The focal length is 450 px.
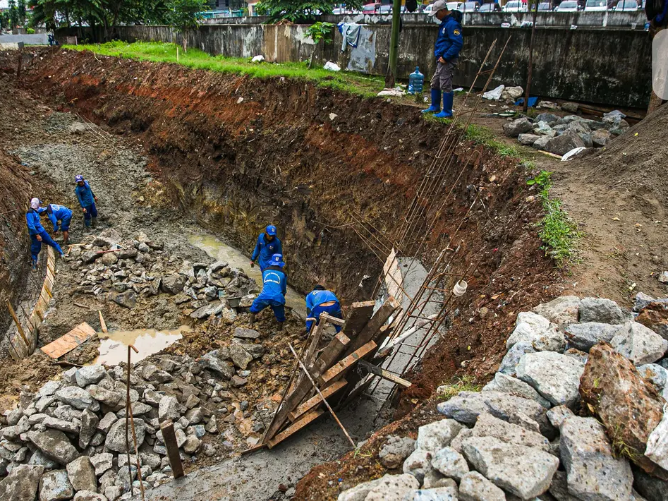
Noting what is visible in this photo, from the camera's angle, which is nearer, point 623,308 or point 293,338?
point 623,308

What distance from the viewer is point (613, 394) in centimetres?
255

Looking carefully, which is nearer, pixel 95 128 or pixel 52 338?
pixel 52 338

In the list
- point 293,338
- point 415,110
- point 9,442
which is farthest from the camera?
point 415,110

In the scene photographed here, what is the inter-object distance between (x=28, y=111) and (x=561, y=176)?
16.0 metres

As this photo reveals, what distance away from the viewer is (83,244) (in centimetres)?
988

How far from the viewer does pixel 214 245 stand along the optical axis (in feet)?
38.5

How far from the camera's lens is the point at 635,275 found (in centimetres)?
432

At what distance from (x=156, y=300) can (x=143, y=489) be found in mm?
4824

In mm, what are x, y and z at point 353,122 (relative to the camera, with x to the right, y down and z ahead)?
(420, -2862, 10147)

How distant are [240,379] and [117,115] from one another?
11.8 m

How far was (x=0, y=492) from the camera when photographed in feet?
14.7

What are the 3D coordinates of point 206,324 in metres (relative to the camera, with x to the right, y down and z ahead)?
(-2.25, 1.30, 7.91)

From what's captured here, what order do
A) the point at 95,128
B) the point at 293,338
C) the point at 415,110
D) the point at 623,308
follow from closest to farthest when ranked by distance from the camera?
the point at 623,308, the point at 293,338, the point at 415,110, the point at 95,128

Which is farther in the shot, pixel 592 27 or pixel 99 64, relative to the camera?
pixel 99 64

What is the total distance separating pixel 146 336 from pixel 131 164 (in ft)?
23.1

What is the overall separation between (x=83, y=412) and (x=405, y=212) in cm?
579

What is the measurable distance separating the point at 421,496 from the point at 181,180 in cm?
1201

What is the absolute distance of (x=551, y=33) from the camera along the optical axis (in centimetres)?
1001

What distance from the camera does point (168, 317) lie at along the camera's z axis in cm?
837

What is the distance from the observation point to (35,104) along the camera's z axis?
15315mm

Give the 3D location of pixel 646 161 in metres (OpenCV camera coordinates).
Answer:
(3.99, -1.14, 5.90)

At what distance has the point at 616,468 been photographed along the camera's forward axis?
2380 millimetres
